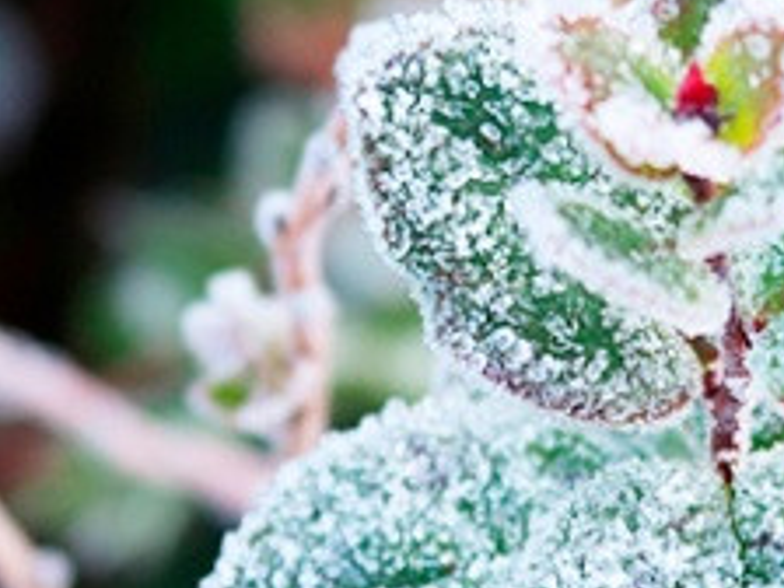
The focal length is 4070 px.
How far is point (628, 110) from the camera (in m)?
0.122
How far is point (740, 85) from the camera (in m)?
0.124
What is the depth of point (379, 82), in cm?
12.7
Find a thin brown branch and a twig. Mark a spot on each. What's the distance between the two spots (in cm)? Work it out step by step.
Thin brown branch: pixel (92, 414), depth ≈ 17.3 cm
Twig: pixel (302, 274), depth ≈ 14.7 cm
Difference across the image ≈ 1.2 cm
Depth difference = 17.3 - 14.7 = 2.6 cm
Distance = √(difference across the image² + depth difference²) = √(1.2² + 2.6²) = 2.9 cm
